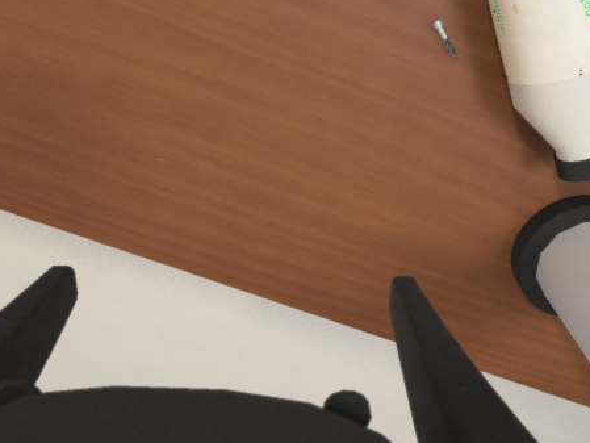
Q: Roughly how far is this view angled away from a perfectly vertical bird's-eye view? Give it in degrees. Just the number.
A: 26
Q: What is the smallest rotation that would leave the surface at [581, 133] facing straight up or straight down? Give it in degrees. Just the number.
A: 29
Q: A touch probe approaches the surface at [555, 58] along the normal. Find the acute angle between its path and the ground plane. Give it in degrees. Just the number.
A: 66
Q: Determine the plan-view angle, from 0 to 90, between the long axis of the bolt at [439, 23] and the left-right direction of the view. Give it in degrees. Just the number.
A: 57
